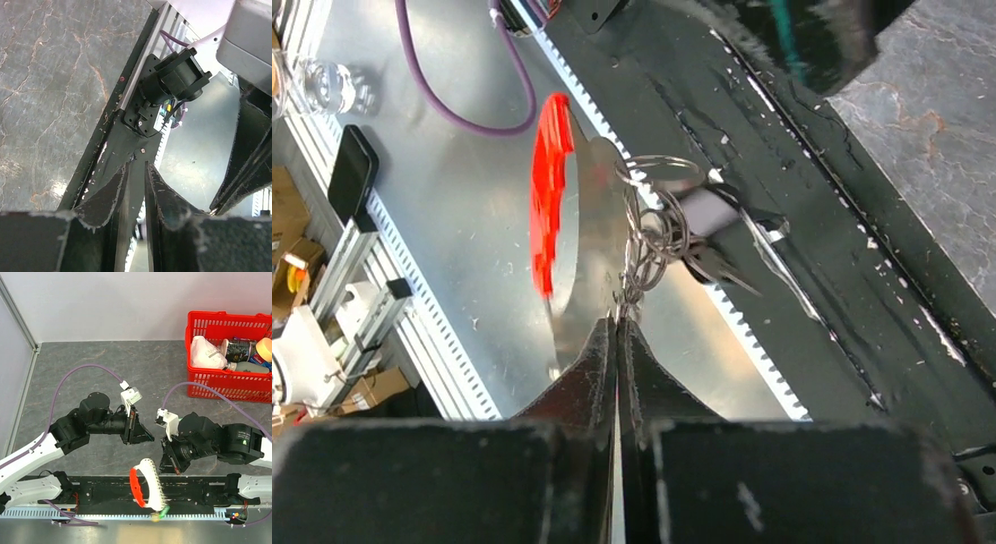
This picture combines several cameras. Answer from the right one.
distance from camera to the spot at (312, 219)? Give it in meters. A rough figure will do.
2.56 meters, roughly.
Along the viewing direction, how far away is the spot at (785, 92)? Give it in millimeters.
The spot at (785, 92) sits about 342 millimeters away.
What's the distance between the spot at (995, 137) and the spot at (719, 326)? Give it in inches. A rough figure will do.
I'd say 9 inches.
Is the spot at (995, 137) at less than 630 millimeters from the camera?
yep
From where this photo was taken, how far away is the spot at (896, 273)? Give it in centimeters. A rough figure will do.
It's 32 centimeters away.
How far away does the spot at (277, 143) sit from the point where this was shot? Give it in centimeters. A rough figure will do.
That's 262 centimeters.
